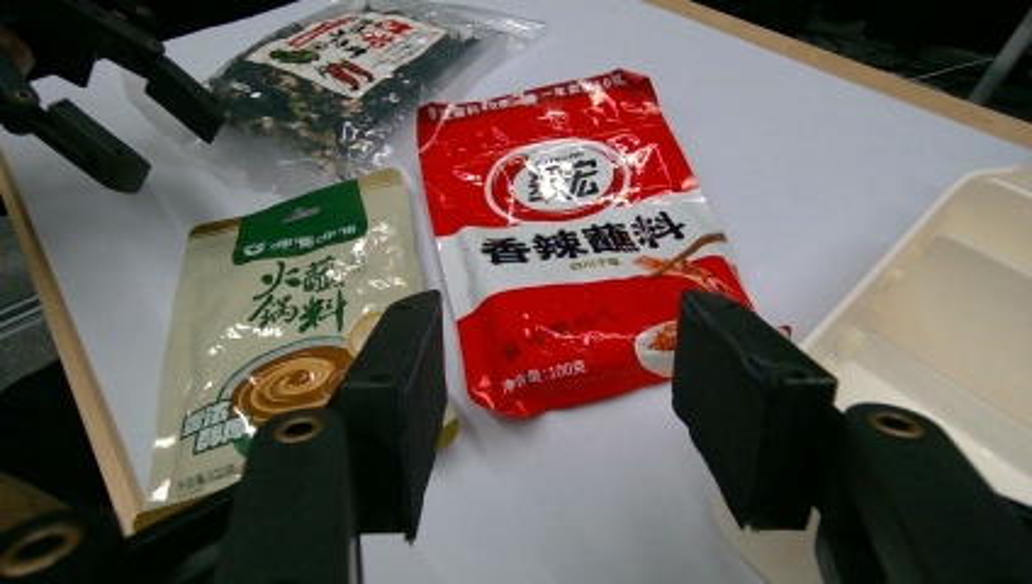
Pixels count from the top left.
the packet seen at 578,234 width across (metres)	0.15
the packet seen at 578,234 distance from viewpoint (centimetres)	29
